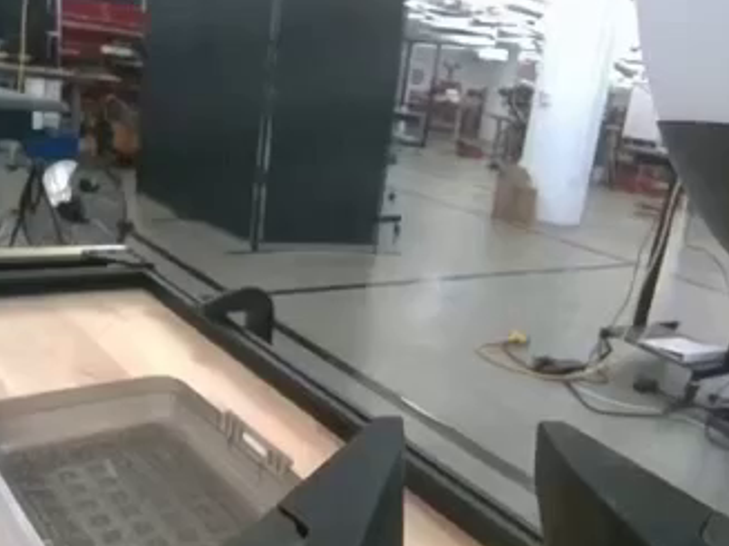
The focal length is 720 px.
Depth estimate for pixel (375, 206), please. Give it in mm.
About 4684 mm.
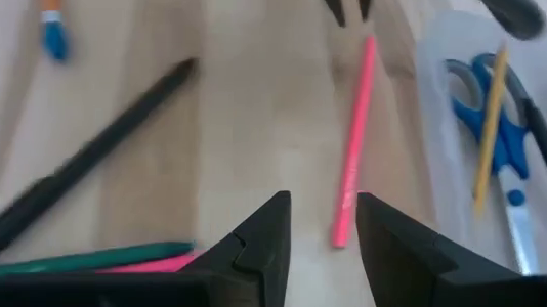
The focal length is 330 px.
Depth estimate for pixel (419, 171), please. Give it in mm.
About 208 mm.
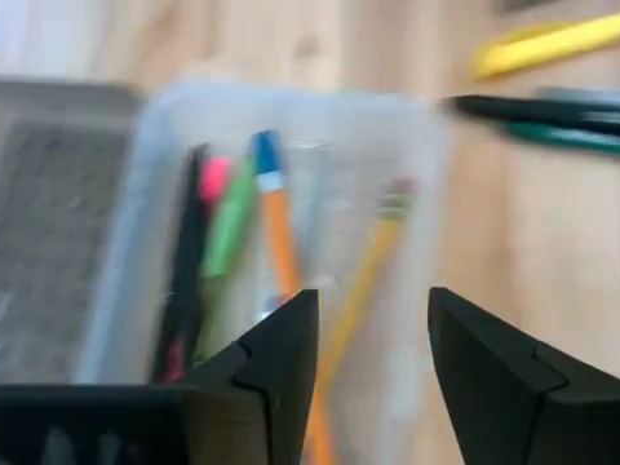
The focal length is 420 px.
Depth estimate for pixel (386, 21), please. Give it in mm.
About 213 mm.
